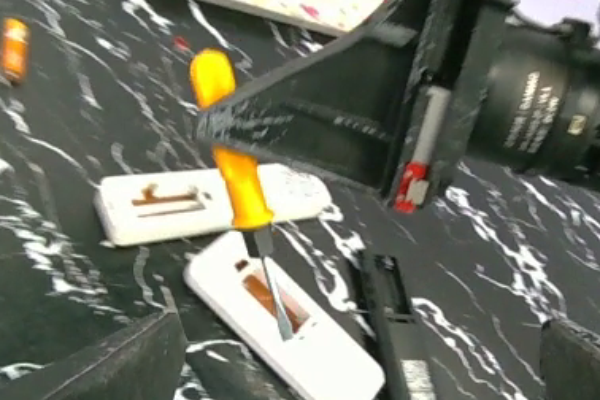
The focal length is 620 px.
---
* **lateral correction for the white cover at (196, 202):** left
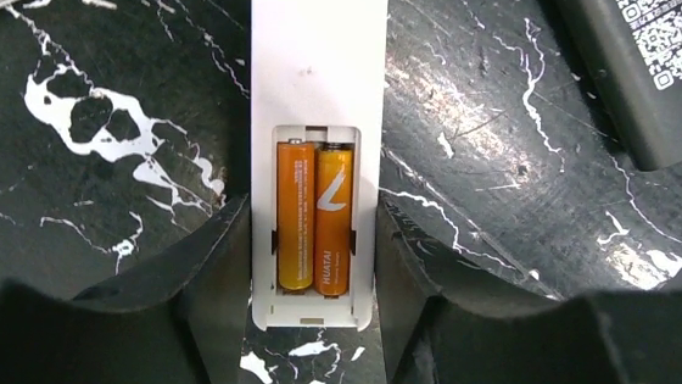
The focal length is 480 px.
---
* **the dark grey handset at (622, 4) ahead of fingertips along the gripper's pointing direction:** 2.9 centimetres
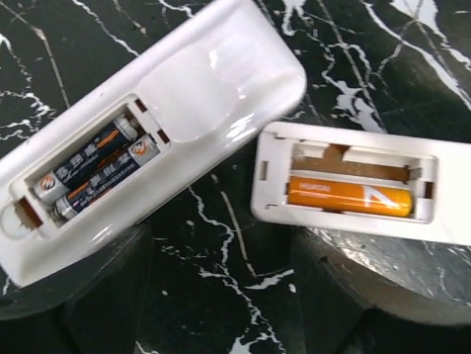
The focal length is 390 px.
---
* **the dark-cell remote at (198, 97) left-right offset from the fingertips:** left by 0.7 centimetres
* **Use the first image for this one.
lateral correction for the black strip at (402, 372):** right by 2.5 centimetres
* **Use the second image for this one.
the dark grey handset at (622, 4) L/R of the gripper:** right
